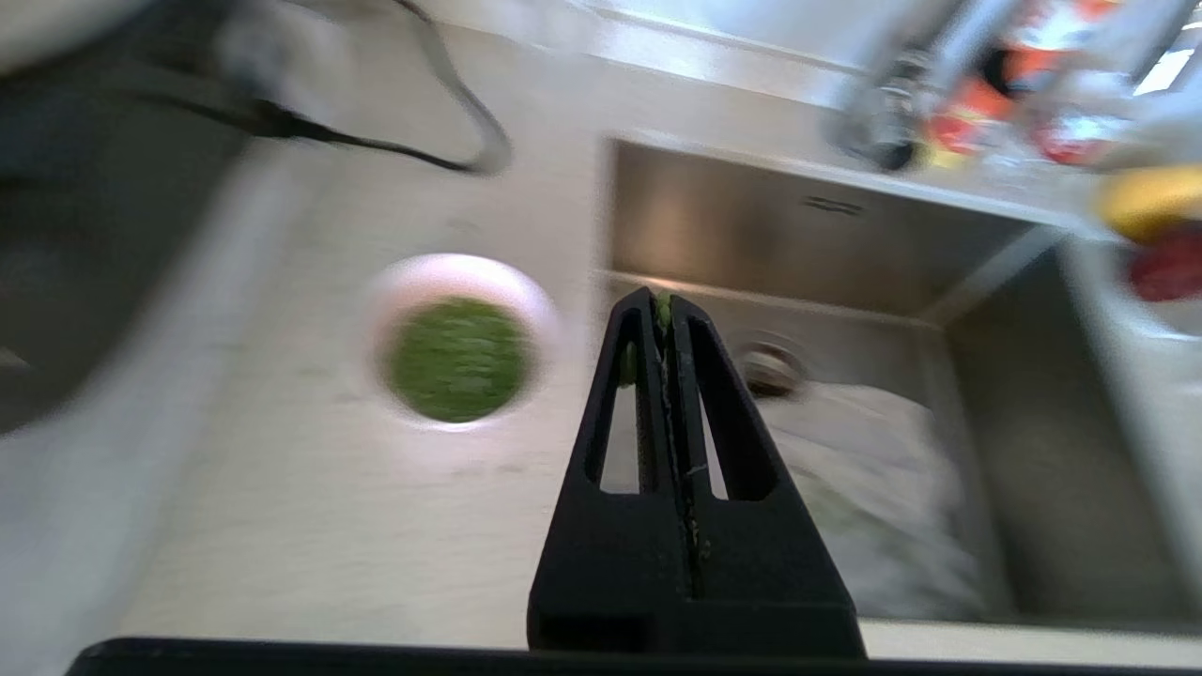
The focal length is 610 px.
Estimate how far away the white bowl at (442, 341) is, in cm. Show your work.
Physical size ≈ 13.3 cm
Endpoints: (368, 339), (554, 345)
Apparent size = √((554 − 368)² + (345 − 339)²) = 186 px
Distance from the camera = focal length × physical size ÷ apparent size = 610 × 13.3 ÷ 186 = 43.6 cm
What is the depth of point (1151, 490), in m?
0.52
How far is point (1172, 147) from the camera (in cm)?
59.5
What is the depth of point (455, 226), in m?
0.50
